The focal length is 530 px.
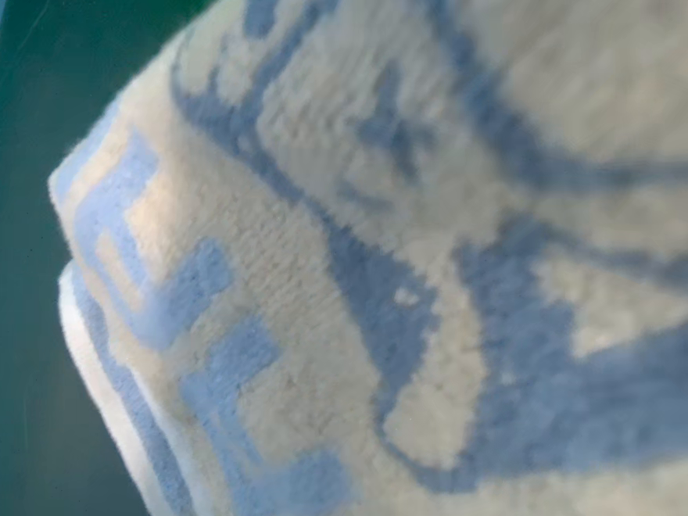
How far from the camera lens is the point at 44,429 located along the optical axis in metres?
0.176

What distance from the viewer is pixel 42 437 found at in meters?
0.176

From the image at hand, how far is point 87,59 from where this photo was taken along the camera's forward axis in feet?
0.704

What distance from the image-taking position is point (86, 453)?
162 millimetres

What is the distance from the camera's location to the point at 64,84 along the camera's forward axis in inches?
8.66

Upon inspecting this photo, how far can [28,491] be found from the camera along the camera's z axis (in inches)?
6.82
